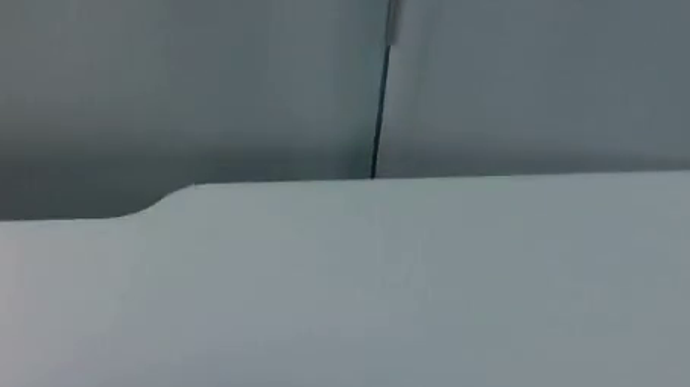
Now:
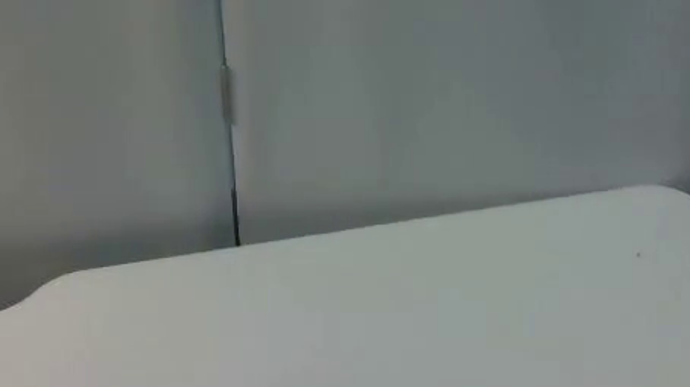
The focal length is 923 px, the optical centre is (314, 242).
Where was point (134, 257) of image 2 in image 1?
[264, 175]
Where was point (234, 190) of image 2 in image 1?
[380, 117]
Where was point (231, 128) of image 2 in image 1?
[389, 49]
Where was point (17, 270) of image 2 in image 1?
[143, 174]
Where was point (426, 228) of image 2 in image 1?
[584, 183]
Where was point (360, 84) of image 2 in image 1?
[540, 15]
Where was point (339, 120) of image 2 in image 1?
[508, 53]
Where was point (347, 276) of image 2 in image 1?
[492, 227]
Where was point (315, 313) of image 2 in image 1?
[454, 263]
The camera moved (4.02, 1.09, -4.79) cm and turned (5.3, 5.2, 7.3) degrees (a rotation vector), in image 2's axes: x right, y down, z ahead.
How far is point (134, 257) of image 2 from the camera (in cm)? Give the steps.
Match in image 1: (264, 175)
Lens distortion: small
Corrected for the turn = (264, 175) rotated by (-5.3, -5.2, -7.3) degrees = (177, 272)
Parallax in x = 177 − 134 = 43 px
Pixels from centre = 177 − 314 = -137 px
Depth = (focal length × move right − pixels from centre × move ahead) ÷ parallax = (923 × 4.02 − (-137) × (-4.79)) ÷ 43 = (3710.46 − 656.23) ÷ 43 = 3054.23 ÷ 43 = 71.0 cm
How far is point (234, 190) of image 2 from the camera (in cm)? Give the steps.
Match in image 1: (380, 117)
Lens distortion: small
Corrected for the turn = (380, 117) rotated by (-5.3, -5.2, -7.3) degrees = (285, 201)
Parallax in x = 285 − 234 = 51 px
Pixels from centre = 285 − 314 = -29 px
Depth = (focal length × move right − pixels from centre × move ahead) ÷ parallax = (923 × 4.02 − (-29) × (-4.79)) ÷ 51 = (3710.46 − 138.91) ÷ 51 = 3571.55 ÷ 51 = 70.0 cm
